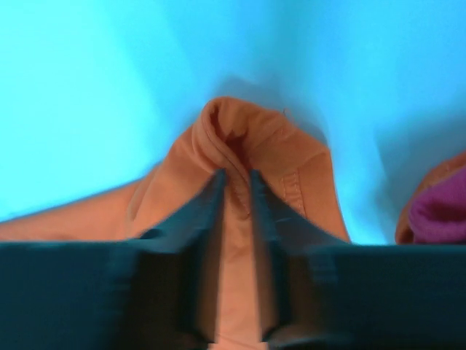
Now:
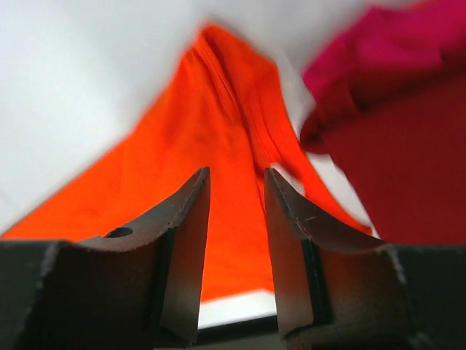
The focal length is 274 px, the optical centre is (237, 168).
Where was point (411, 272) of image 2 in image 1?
on the gripper
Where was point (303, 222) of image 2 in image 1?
on the gripper
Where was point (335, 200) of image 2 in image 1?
hidden
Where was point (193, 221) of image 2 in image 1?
on the gripper
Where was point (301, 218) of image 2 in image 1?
on the gripper
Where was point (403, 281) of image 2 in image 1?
on the gripper
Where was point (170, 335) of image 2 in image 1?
on the gripper
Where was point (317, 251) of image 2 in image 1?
on the gripper
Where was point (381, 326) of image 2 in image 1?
on the gripper
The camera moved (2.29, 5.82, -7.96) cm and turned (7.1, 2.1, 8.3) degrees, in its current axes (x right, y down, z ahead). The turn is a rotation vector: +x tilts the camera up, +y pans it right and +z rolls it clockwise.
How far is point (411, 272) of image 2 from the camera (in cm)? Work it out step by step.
In image 1: it moves with the camera, so can't triangulate
Depth ~ 3.2 cm
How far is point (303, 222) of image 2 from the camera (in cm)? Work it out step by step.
In image 1: it moves with the camera, so can't triangulate
Depth ~ 8.1 cm
